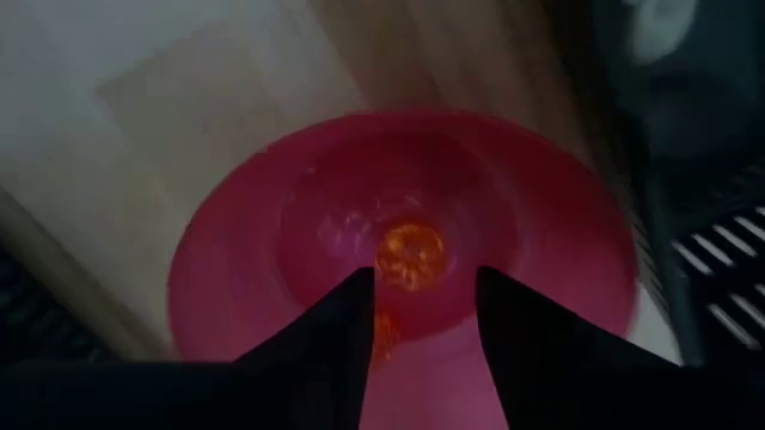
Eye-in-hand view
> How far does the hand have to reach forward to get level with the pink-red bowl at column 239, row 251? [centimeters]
2.8 cm.
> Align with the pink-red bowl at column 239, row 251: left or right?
Left.
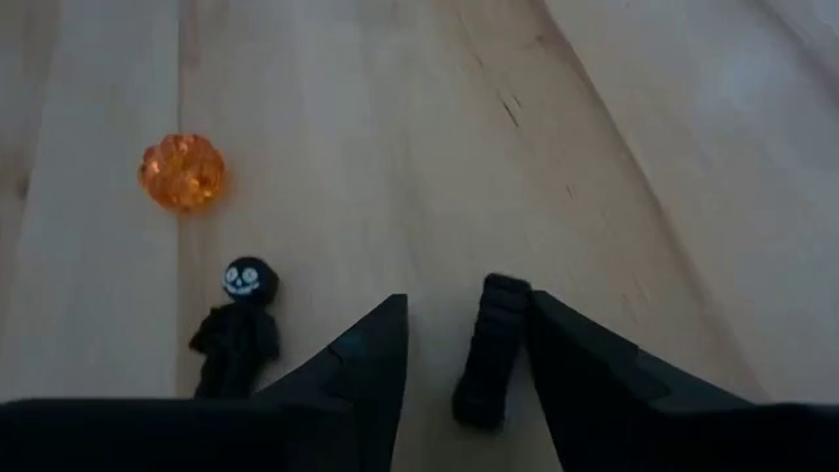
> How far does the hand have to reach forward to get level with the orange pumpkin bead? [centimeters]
2.3 cm.
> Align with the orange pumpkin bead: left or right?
Left.
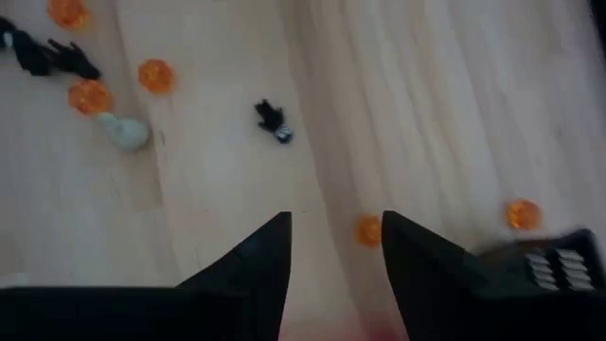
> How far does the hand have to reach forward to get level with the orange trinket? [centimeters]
10.7 cm.
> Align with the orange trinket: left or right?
Right.
